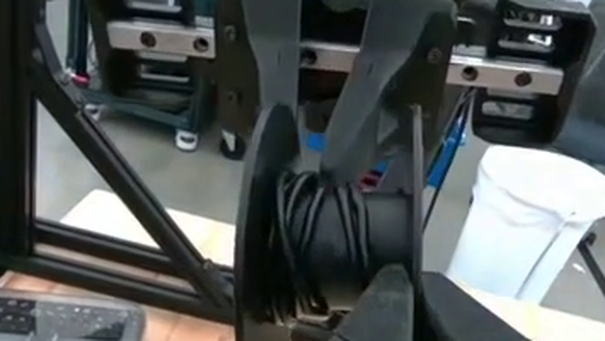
Q1. Out of the surface at column 34, row 258 and the surface at column 120, row 138, which one is the farther away?
A1. The surface at column 120, row 138

Q2. Camera-to-surface at column 597, row 300 range?
A2. Roughly 227 centimeters

Q3. How far away does the surface at column 104, row 336 sit from the point where this was shot?
A3. Roughly 51 centimeters

Q4. Distance of the surface at column 466, row 196 from the lens?
A4. Roughly 285 centimeters

Q5. Any idea how far the surface at column 597, row 300 is from the surface at column 34, row 258?
A5. Roughly 234 centimeters

Q6. Looking at this photo, what's the depth of the surface at column 600, row 304?
A6. Roughly 226 centimeters

